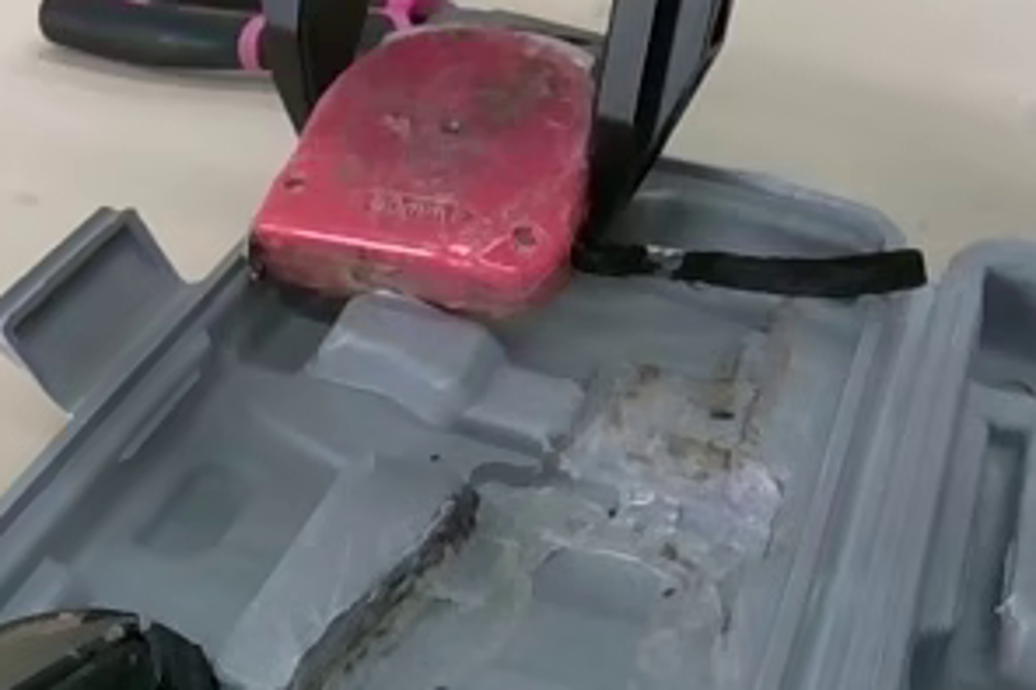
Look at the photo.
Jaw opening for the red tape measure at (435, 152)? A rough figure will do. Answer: I'd say 0.06 meters.
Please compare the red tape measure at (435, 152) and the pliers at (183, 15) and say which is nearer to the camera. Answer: Going with the red tape measure.
